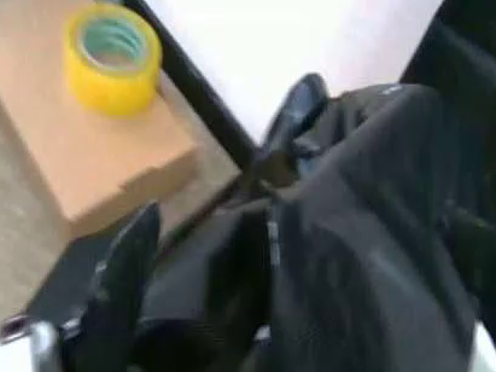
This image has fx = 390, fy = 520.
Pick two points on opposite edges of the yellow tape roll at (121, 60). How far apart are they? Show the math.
True size ≈ 11.8 cm
Edges: (64, 60), (161, 60)
Size in pixels = 161 - 64 = 97 px
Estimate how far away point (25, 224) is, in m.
0.47
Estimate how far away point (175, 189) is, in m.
0.55
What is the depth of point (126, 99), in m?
0.50
